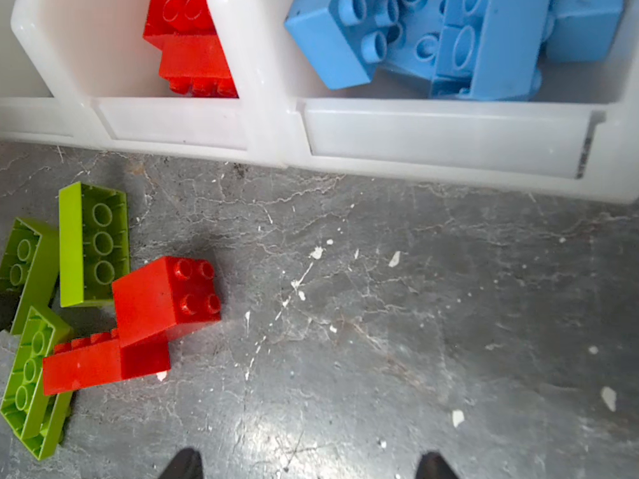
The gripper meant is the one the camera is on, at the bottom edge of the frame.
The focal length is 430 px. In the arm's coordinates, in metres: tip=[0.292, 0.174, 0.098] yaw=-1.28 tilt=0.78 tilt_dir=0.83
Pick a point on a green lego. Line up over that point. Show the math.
Green lego: pixel (96, 261)
Going straight down, the gripper lands at: (418, 400)
Error right in the picture ≈ -0.173 m
Error up in the picture ≈ 0.058 m
Picture right, in the arm's axes = (cos(yaw), sin(yaw)) = (cos(-1.28), sin(-1.28)) = (0.287, -0.958)
Picture up, in the arm's axes = (-sin(yaw), cos(yaw)) = (0.958, 0.287)
Move = error right * picture right + error up * picture up = -0.173 * (0.287, -0.958) + 0.058 * (0.958, 0.287) = (0.006, 0.182) m
Target = tip + move = (0.292, 0.174) + (0.006, 0.182) = (0.298, 0.356) m
Length of the move = sqrt(0.006^2 + 0.182^2) = 0.182 m
Lined up before moving (within 0.02 m)? 0.182 >= 0.02, so no
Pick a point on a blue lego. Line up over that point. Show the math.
Blue lego: pixel (342, 23)
Going straight down, the gripper lands at: (418, 400)
Error right in the picture ≈ -0.003 m
Error up in the picture ≈ 0.118 m
Picture right, in the arm's axes = (cos(yaw), sin(yaw)) = (cos(-1.28), sin(-1.28)) = (0.287, -0.958)
Picture up, in the arm's axes = (-sin(yaw), cos(yaw)) = (0.958, 0.287)
Move = error right * picture right + error up * picture up = -0.003 * (0.287, -0.958) + 0.118 * (0.958, 0.287) = (0.112, 0.037) m
Target = tip + move = (0.292, 0.174) + (0.112, 0.037) = (0.404, 0.211) m
Length of the move = sqrt(0.112^2 + 0.037^2) = 0.118 m
Lined up before moving (within 0.02 m)? 0.118 >= 0.02, so no
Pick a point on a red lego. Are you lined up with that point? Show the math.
Red lego: pixel (168, 301)
Going straight down, the gripper lands at: (418, 400)
Error right in the picture ≈ -0.105 m
Error up in the picture ≈ 0.037 m
Picture right, in the arm's axes = (cos(yaw), sin(yaw)) = (cos(-1.28), sin(-1.28)) = (0.287, -0.958)
Picture up, in the arm's axes = (-sin(yaw), cos(yaw)) = (0.958, 0.287)
Move = error right * picture right + error up * picture up = -0.105 * (0.287, -0.958) + 0.037 * (0.958, 0.287) = (0.005, 0.111) m
Target = tip + move = (0.292, 0.174) + (0.005, 0.111) = (0.297, 0.285) m
Length of the move = sqrt(0.005^2 + 0.111^2) = 0.111 m
Lined up (within 0.02 m)? 0.111 >= 0.02, so no
